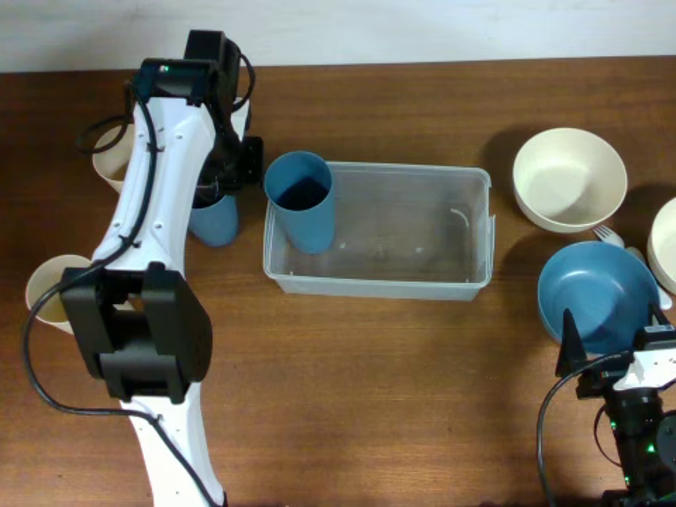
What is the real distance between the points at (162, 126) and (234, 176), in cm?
20.2
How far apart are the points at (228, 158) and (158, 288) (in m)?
0.27
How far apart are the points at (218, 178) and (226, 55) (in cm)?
14.2
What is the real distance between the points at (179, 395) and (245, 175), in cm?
30.9
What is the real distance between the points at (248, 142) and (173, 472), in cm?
38.8
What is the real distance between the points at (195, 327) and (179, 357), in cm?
2.8
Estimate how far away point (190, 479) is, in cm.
62.5
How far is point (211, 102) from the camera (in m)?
0.62
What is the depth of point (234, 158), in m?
0.74
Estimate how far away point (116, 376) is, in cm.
54.7
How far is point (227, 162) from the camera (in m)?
0.74
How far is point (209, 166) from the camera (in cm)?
73.4
